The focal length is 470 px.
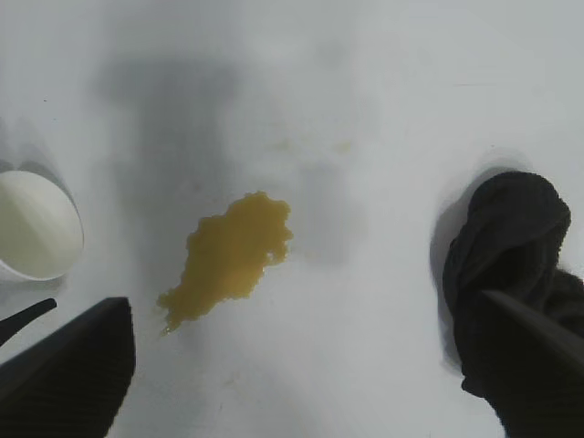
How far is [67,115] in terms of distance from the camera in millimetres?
342

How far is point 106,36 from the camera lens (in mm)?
335

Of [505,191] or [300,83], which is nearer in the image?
[505,191]

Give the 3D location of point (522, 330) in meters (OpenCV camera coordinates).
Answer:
(0.042, 0.023, 0.088)

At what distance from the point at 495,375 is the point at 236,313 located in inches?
8.76

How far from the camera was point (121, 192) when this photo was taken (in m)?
0.33

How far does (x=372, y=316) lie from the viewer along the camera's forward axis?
0.28 m

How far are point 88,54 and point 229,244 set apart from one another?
17.2 centimetres

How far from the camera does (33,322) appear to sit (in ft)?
1.11

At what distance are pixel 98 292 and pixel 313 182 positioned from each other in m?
0.17

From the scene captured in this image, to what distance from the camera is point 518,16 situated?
0.856 ft

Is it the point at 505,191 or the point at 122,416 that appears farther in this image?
the point at 122,416

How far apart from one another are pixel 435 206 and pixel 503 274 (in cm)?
5.3

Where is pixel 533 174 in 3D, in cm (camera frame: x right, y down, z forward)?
(12.1, -1.7, 23.9)

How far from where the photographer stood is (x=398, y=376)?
0.900 ft

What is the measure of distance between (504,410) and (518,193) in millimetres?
160

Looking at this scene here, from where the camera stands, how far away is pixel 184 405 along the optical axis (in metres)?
0.31

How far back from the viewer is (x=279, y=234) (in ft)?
0.98

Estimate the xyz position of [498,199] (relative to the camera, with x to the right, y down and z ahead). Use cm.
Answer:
(10.3, -0.5, 23.9)

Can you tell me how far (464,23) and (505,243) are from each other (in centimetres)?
12.8

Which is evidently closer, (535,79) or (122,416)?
(535,79)
